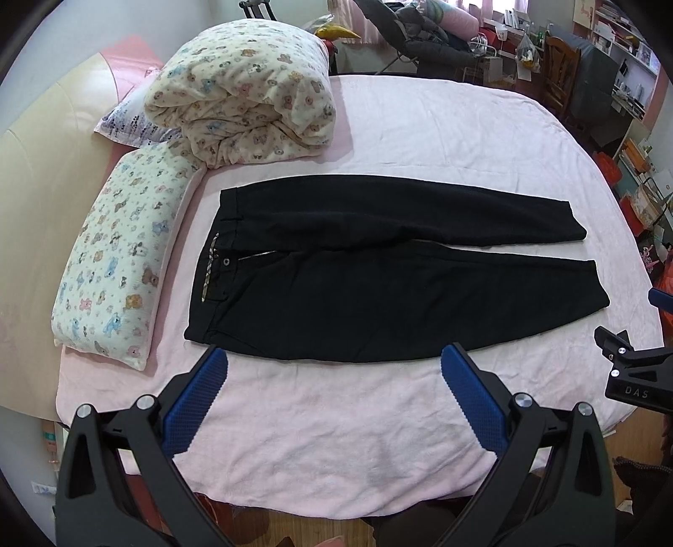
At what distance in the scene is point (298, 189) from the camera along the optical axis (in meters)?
0.532

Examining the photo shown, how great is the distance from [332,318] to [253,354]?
147 mm

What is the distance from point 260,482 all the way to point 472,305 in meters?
0.469

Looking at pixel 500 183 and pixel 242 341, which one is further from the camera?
pixel 500 183

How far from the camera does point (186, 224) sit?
0.574 metres

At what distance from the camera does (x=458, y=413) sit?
336 millimetres

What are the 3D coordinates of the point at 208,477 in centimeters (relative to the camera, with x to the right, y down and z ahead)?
(-22.3, 35.6, 31.7)

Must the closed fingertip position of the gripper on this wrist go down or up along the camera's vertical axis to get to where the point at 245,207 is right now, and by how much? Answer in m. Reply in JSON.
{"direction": "up", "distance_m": 0.189}

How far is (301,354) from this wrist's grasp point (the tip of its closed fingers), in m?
0.289

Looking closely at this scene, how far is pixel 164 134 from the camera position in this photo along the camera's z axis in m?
0.682

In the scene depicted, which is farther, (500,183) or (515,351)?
(500,183)

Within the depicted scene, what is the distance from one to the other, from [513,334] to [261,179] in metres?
0.664

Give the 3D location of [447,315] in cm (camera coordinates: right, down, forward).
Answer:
(19.1, 6.4, 40.4)

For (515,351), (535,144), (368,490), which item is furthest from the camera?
(535,144)

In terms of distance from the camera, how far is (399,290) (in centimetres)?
43.1

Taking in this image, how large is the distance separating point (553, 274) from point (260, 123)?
2.657 feet

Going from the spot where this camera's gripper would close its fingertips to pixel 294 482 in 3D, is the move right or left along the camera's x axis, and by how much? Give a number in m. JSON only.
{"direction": "left", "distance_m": 0.062}

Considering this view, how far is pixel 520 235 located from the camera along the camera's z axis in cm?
43.8

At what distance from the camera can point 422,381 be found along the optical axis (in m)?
0.371

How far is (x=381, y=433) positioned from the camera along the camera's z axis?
0.341 meters

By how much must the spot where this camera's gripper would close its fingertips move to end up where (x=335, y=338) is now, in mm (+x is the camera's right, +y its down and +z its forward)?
(2, 61, 276)

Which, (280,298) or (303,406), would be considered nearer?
(303,406)

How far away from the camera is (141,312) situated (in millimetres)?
396

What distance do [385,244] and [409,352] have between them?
0.645 feet

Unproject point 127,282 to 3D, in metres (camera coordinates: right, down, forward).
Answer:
(-0.409, 0.009, 0.394)

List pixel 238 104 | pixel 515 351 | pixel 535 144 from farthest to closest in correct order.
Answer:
pixel 535 144
pixel 238 104
pixel 515 351

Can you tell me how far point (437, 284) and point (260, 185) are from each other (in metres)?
0.433
